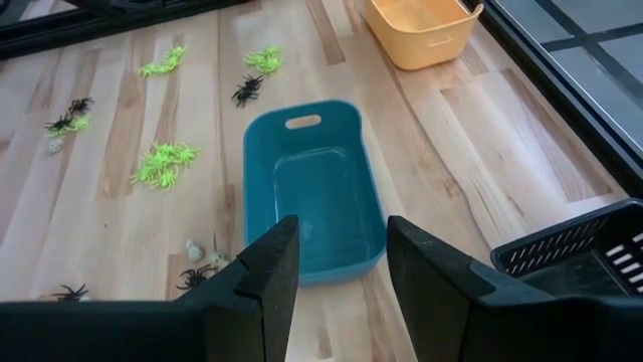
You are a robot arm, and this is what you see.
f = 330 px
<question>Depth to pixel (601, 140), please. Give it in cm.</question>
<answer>28.8 cm</answer>
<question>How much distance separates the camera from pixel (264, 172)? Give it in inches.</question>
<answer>12.1 in</answer>
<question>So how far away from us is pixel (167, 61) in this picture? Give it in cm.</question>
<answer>46.1 cm</answer>
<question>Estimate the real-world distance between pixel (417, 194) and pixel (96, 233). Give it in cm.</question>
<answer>31.3 cm</answer>
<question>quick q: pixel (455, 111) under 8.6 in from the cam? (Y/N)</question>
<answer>N</answer>
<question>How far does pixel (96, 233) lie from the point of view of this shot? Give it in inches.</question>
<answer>12.6 in</answer>
